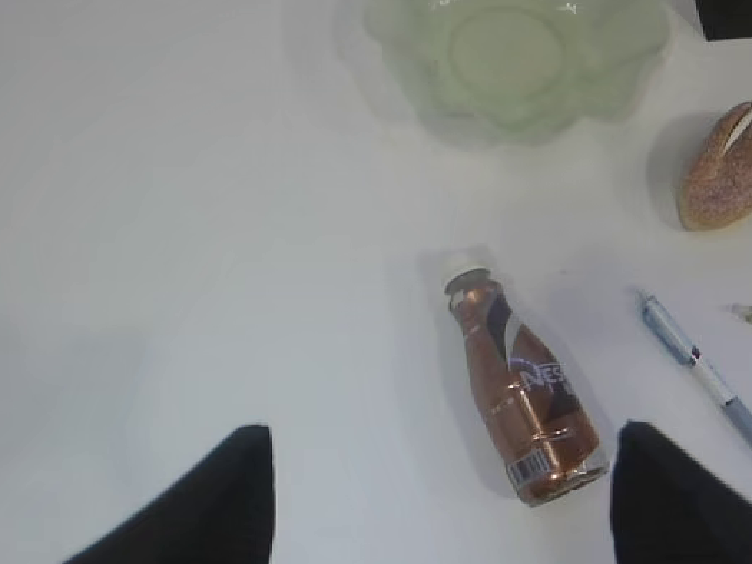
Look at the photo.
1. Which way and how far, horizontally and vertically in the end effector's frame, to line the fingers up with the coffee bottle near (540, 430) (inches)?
Right 2.3 in and down 5.7 in.
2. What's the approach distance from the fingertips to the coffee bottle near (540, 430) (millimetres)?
About 243 mm.
